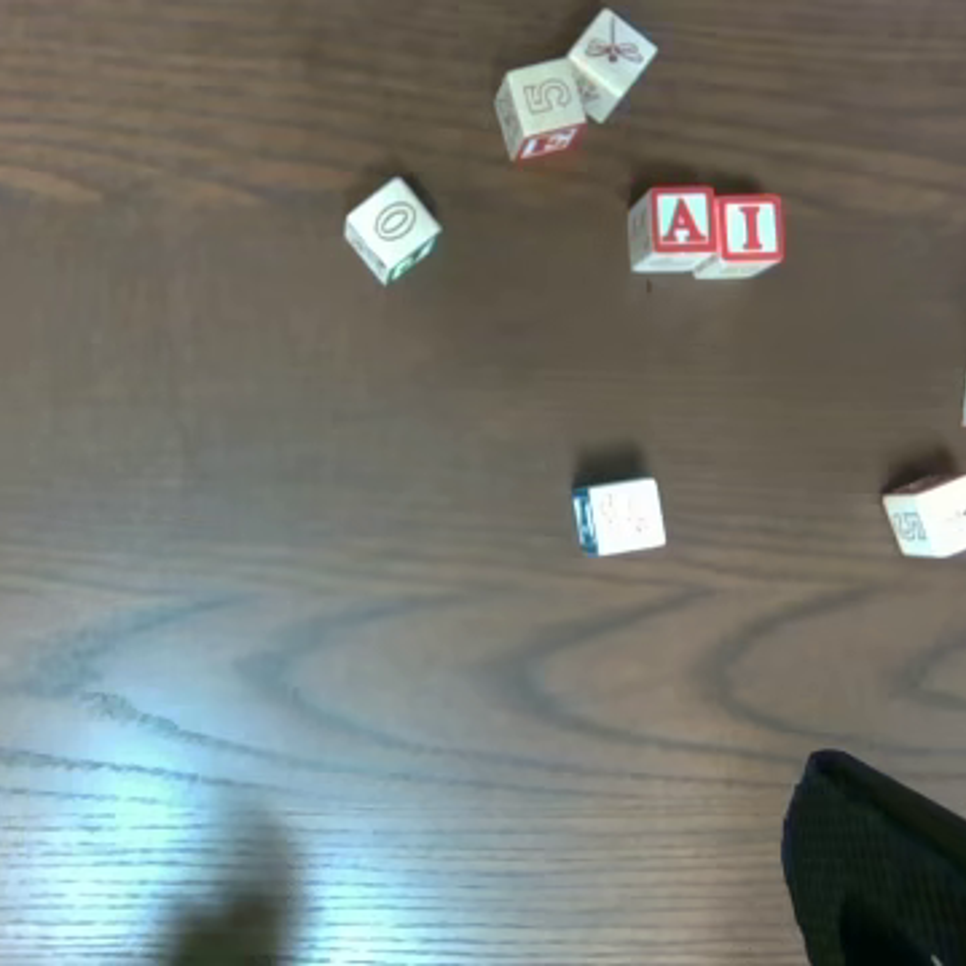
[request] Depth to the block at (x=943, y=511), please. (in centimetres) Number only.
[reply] 38.9
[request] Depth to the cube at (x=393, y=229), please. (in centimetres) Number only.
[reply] 37.7
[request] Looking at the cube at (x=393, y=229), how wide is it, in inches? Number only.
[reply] 1.4
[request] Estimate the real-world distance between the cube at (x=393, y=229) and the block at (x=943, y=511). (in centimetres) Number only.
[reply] 27.6
